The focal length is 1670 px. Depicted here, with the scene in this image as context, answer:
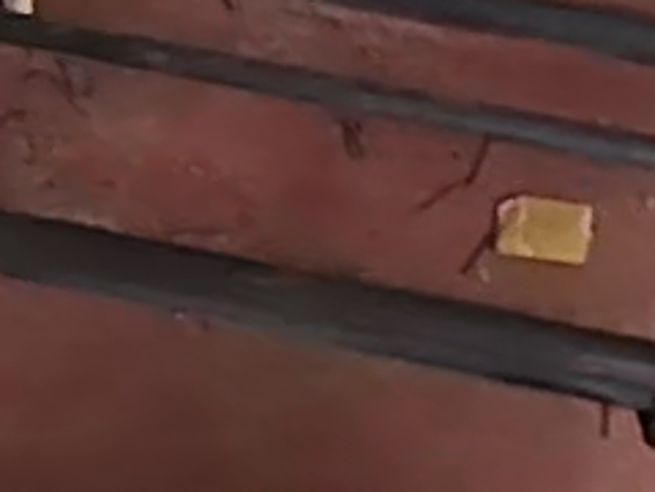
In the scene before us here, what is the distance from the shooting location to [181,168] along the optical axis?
1.536 feet

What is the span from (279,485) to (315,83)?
129mm

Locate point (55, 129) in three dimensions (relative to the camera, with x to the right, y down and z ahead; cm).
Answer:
(-7.7, -3.3, 47.0)

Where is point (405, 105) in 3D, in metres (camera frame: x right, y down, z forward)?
(0.017, -0.031, 0.364)

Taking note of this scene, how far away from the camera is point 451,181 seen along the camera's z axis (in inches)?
18.11

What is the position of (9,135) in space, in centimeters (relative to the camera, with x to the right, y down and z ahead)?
(-9.0, -3.1, 47.1)

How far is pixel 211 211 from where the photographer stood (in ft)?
1.539

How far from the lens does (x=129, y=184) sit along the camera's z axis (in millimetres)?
473

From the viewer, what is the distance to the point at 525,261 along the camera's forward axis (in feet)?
1.498

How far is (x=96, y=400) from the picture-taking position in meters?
0.449

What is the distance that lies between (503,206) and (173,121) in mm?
94

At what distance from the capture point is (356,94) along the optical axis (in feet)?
1.189

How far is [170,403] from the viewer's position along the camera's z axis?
1.458ft

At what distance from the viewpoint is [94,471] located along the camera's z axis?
0.452 metres
